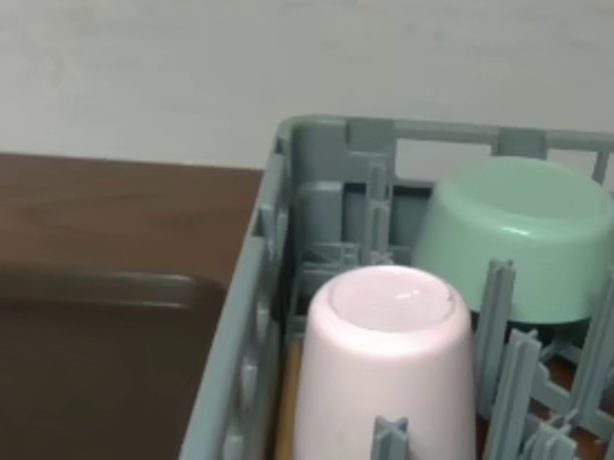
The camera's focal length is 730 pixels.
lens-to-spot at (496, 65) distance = 0.576 m.
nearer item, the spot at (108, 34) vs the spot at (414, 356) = The spot at (414, 356).
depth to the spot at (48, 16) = 0.596 m.
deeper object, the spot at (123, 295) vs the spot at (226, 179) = The spot at (226, 179).
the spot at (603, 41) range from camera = 0.560 m.
